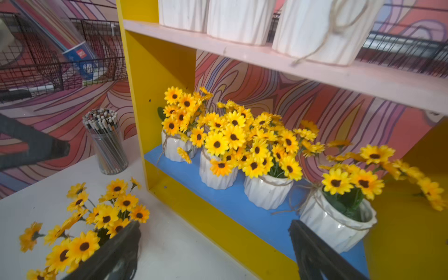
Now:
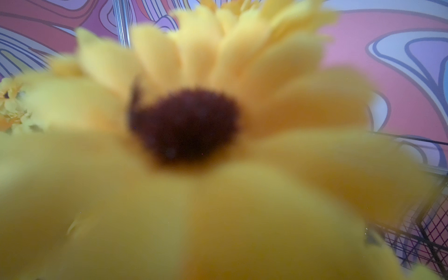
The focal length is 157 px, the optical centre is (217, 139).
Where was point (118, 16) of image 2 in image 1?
out of view
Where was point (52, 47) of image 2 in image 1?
out of view
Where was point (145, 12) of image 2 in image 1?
out of view
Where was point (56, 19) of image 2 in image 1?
out of view
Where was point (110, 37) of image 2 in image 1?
out of view
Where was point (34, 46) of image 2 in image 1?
out of view
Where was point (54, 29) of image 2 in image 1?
out of view
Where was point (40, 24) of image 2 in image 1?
out of view
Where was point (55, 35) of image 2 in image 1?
out of view
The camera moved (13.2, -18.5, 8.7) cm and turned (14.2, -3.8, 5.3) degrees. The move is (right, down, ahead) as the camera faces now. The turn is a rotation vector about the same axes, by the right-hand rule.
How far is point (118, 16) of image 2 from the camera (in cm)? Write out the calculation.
Same point in image 1: out of view, so can't triangulate
Depth ≈ 55.2 cm
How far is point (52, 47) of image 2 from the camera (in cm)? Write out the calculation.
Same point in image 1: out of view, so can't triangulate
Depth ≈ 44.4 cm
